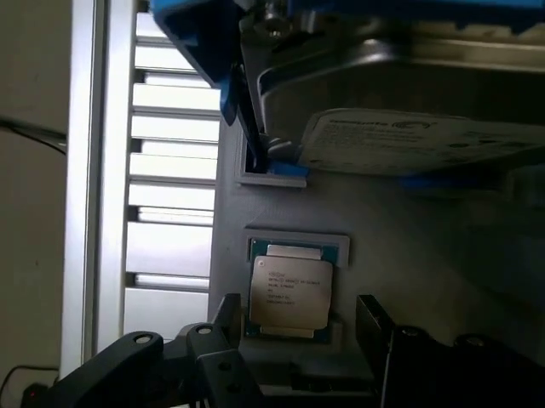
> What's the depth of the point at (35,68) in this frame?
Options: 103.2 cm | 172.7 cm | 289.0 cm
103.2 cm
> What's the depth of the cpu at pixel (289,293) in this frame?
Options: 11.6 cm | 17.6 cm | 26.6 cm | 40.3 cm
17.6 cm
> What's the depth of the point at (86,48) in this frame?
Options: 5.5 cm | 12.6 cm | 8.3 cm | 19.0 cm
19.0 cm
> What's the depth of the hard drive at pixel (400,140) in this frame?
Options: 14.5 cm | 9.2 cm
9.2 cm
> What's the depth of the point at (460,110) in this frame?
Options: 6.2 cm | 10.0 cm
6.2 cm
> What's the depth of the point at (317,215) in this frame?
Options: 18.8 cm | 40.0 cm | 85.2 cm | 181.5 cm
18.8 cm
